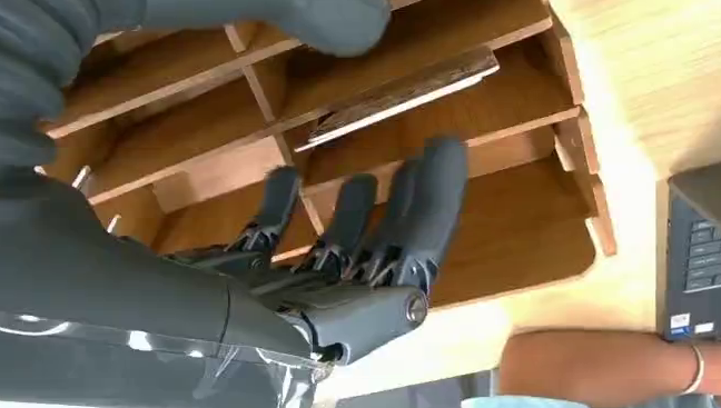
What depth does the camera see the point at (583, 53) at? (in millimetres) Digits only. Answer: 251
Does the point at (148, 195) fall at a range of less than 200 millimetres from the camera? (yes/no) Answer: no
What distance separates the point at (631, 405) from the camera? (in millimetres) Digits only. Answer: 466
